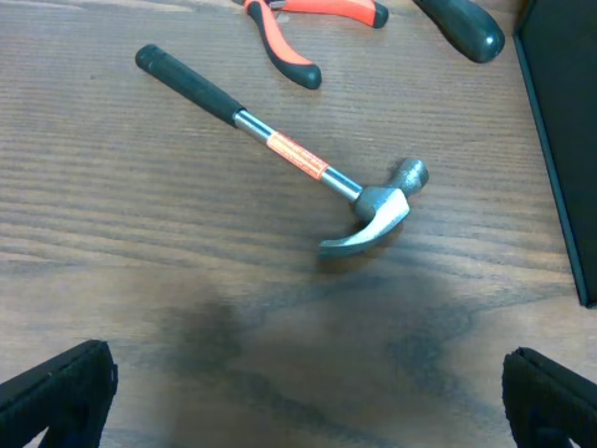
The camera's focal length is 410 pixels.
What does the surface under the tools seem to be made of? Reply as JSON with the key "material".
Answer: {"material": "wood"}
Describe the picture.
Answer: A claw hammer lies on a wooden surface, with red and black plier-like handles and a dark handle at the top, a dark object on the right, and black gripper fingers at the lower corners.
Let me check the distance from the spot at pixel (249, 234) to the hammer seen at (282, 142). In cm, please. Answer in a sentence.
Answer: The spot at pixel (249, 234) and the hammer seen at (282, 142) sit about 5.1 centimetres from each other.
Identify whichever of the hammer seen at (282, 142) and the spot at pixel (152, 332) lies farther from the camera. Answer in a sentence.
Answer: As for the hammer seen at (282, 142) and the spot at pixel (152, 332), the farther away is the hammer seen at (282, 142).
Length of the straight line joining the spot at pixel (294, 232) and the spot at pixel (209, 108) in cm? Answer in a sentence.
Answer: The direct distance between the spot at pixel (294, 232) and the spot at pixel (209, 108) works out to 8.8 centimetres.
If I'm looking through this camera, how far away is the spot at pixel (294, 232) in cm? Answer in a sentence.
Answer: The range from the camera to the spot at pixel (294, 232) is 19.4 centimetres.
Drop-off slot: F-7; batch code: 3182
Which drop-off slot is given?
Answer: The drop-off slot is F-7.
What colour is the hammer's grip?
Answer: Dark grey or black
